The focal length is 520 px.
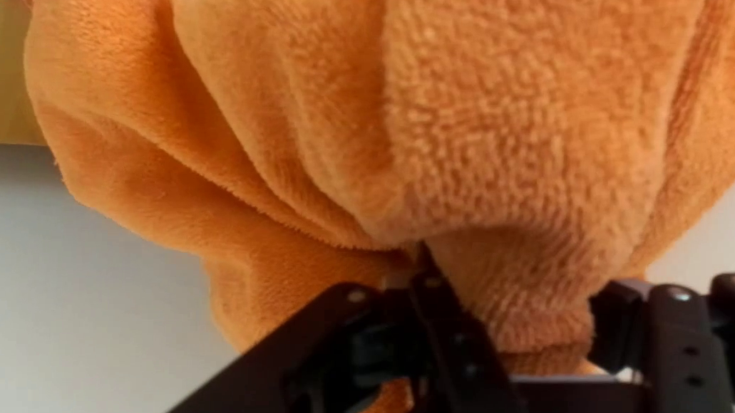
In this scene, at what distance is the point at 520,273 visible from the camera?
106mm

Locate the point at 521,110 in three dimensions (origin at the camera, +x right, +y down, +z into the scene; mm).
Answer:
(27, -17, 92)

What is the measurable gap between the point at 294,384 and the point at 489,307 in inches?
1.72

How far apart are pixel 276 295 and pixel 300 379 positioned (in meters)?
0.05

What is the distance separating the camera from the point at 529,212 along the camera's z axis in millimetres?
97

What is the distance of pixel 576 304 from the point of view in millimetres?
113

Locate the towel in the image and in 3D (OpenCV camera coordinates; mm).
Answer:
(527, 109), at (28, -17, 92)

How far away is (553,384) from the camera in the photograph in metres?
0.10

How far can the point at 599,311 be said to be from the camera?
115mm

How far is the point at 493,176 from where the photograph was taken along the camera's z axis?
3.75 inches

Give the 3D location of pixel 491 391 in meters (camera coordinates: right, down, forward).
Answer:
(0.020, 0.029, 0.082)

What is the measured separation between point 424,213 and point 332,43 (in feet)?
0.13

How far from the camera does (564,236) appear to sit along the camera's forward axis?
98 millimetres

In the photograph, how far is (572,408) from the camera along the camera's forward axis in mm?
88

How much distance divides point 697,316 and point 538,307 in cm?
3.3
